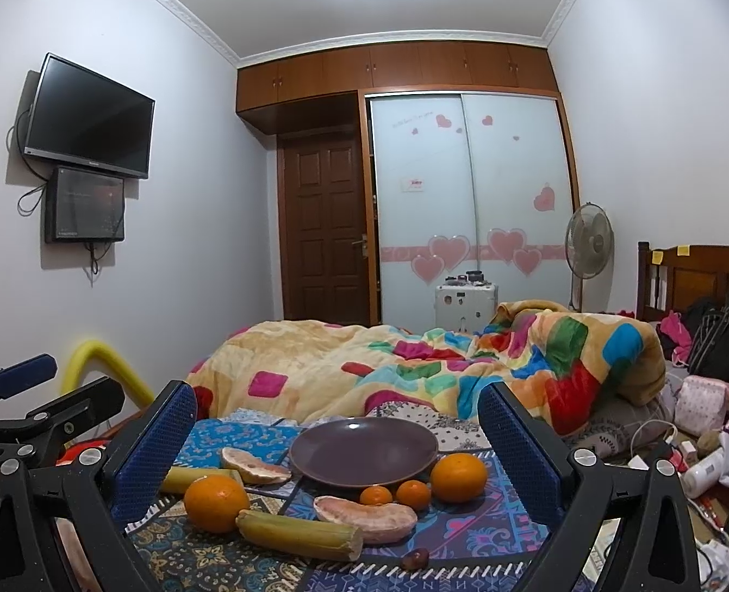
**Question:** From the camera's point of view, is the spot at <256, 194> or the spot at <445, 254> farther away?
**Answer:** the spot at <256, 194>

**Question:** Q: distance between the spot at <511, 354> and the spot at <460, 330>?
**Answer:** Estimated: 0.92m.

**Question:** Which one is less deep in the scene, the spot at <200, 561> or the spot at <245, 174>?
**Answer:** The spot at <200, 561> is in front.

**Question:** Checking: how far is the spot at <511, 354> from my camera right now?
**Answer:** Somewhere near 0.97m.

**Question:** Along the viewing direction, how far away is the spot at <460, 330>?
**Answer:** 1.88m from the camera.

